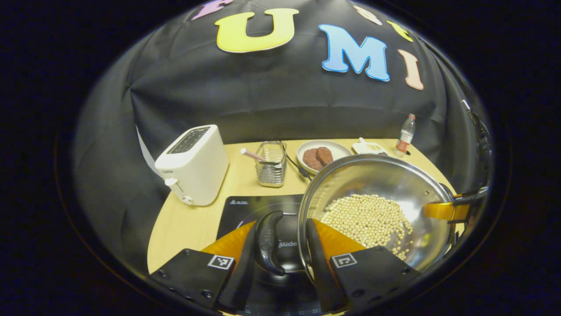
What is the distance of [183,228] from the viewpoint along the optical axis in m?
0.277

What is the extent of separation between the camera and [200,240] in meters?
0.253

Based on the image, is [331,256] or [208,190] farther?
[208,190]

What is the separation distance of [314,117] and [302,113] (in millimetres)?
55

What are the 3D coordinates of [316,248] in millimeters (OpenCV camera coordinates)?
(28, 76, 85)

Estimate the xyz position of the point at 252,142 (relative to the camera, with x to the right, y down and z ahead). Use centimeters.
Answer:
(-12.9, -9.6, 63.4)

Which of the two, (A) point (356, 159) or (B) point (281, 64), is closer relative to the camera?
(A) point (356, 159)

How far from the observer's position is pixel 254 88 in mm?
464

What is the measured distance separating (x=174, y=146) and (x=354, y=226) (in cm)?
47.0

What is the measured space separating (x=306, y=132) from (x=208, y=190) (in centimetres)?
47.7

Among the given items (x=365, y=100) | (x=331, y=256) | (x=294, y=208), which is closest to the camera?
(x=331, y=256)

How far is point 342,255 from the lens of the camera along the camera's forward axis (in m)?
0.065

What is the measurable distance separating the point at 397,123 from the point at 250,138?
813mm

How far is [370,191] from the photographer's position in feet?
0.716

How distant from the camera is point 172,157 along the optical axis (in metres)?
0.267

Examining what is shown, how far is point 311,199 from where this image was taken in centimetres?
16.2

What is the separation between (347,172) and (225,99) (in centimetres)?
51.9

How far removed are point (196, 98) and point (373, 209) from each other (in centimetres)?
69.0

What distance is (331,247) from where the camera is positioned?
0.268ft

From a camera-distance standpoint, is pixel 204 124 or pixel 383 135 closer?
pixel 204 124

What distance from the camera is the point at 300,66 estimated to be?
410 millimetres

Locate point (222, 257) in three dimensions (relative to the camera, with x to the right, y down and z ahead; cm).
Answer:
(-3.8, 7.3, 6.5)

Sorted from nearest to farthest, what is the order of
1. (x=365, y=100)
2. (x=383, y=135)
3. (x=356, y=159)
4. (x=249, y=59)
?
1. (x=356, y=159)
2. (x=249, y=59)
3. (x=365, y=100)
4. (x=383, y=135)
